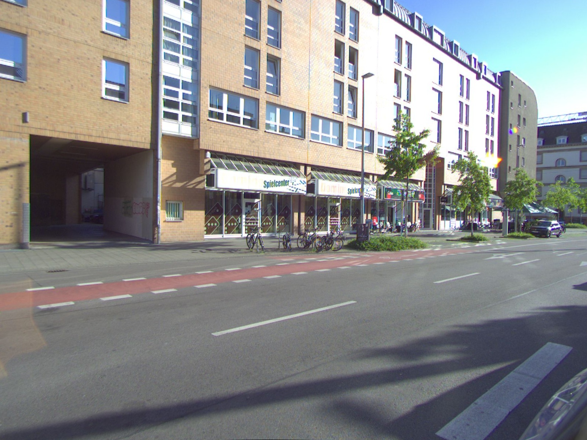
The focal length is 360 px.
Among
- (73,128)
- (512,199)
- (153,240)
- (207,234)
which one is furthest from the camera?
(512,199)

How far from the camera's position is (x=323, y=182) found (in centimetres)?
2440

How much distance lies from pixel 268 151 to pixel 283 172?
1479mm

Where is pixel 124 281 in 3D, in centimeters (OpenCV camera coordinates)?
(-392, 138, 825)

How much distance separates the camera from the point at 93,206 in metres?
35.4

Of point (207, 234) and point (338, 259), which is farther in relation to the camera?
point (207, 234)

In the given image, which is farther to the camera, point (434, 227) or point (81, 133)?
point (434, 227)

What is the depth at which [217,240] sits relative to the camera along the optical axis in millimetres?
19120

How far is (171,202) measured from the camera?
60.6 feet

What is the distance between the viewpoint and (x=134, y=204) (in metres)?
18.9

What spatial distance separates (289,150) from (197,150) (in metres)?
6.11

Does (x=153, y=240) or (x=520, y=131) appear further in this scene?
(x=520, y=131)

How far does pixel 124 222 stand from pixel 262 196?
8.17 meters

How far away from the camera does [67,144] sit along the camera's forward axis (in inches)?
649

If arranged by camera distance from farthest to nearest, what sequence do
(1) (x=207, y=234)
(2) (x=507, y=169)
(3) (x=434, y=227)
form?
(2) (x=507, y=169) > (3) (x=434, y=227) > (1) (x=207, y=234)

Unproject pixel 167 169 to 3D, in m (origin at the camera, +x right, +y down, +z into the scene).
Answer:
(-6.38, -2.47, 18.06)

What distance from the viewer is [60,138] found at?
1483cm

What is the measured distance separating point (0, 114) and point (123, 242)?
259 inches

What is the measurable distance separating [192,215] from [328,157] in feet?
35.3

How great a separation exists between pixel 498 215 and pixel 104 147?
1916 inches

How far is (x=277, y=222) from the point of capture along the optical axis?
23434 millimetres

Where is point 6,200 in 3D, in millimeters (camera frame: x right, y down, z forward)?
(-10737, -707, 13003)

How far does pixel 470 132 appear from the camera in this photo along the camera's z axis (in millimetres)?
41663
